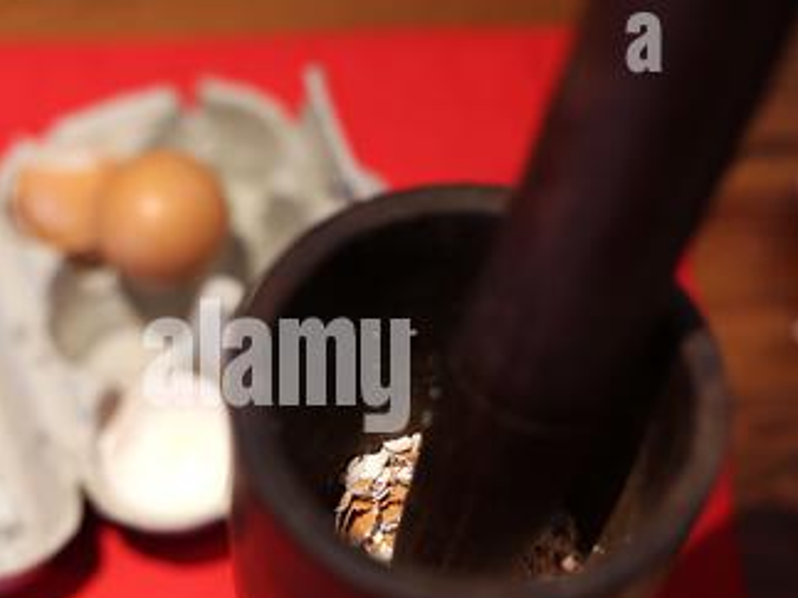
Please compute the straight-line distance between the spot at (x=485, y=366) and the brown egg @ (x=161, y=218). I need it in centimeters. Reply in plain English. Straight-line distance, the spot at (x=485, y=366) to the brown egg @ (x=161, y=218): 27.4 centimeters.
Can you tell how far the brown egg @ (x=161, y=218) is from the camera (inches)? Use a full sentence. In this image, the depth of the brown egg @ (x=161, y=218) is roughly 29.9 inches.
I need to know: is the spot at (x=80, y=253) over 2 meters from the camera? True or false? false
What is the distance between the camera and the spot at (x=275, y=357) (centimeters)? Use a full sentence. The spot at (x=275, y=357) is at a depth of 53.9 centimeters.
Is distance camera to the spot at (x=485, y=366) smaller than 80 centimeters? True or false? true
